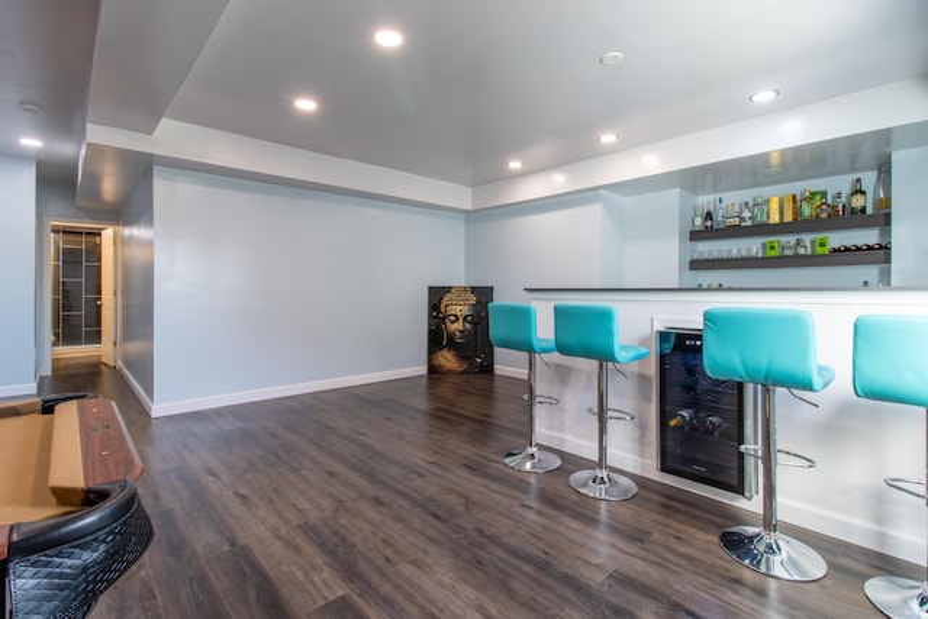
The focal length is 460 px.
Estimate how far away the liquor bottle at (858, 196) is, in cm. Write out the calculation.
Opposite edges: (857, 177), (858, 214)
True span ≈ 34.4 cm
Apparent span = √((858 − 857)² + (214 − 177)²) = 37 px
Distance = focal length × true span ÷ apparent span = 460 × 34.4 ÷ 37 = 427.7 cm
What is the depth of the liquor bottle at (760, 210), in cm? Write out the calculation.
Opposite edges: (759, 194), (759, 223)
True span ≈ 30.7 cm
Apparent span = 223 − 194 = 29 px
Distance = focal length × true span ÷ apparent span = 460 × 30.7 ÷ 29 = 487.0 cm
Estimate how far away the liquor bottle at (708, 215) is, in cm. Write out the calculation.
Opposite edges: (707, 202), (710, 229)
True span ≈ 31.8 cm
Apparent span = √((710 − 707)² + (229 − 202)²) = 27 px
Distance = focal length × true span ÷ apparent span = 460 × 31.8 ÷ 27 = 541.8 cm
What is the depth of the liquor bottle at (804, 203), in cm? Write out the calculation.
Opposite edges: (806, 187), (805, 220)
True span ≈ 31.9 cm
Apparent span = √((806 − 805)² + (220 − 187)²) = 33 px
Distance = focal length × true span ÷ apparent span = 460 × 31.9 ÷ 33 = 444.7 cm
